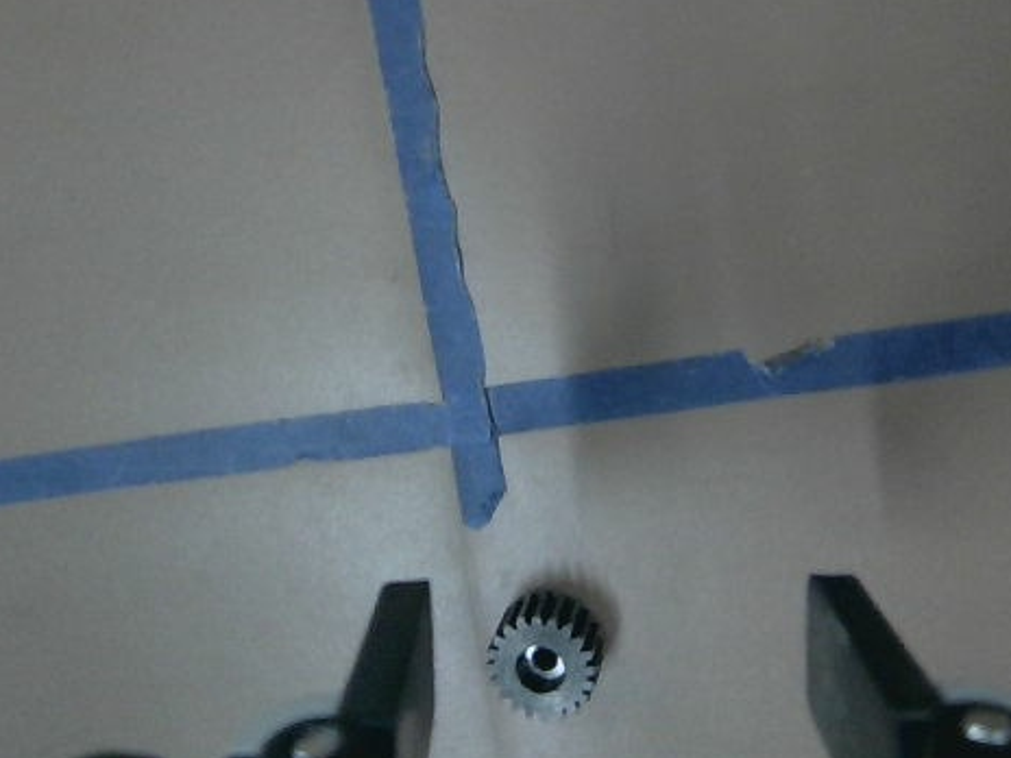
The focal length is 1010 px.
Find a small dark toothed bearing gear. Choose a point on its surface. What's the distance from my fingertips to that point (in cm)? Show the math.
Where the fingertips would meet: at (617, 630), depth ≈ 16.0 cm
Small dark toothed bearing gear: at (545, 648), depth ≈ 20.0 cm
Forward = object depth − fingertip depth = 20.0 − 16.0 = 4.0 cm
Right of the fingertips ≈ -1.1 cm
Down from the fingertips ≈ 1.8 cm
Distance = √(forward² + right² + down²) = √(4.0² + (-1.1)² + 1.8²) = 4.5 cm
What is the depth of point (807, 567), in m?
0.194
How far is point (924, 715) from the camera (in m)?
0.113
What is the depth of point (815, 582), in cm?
15.1
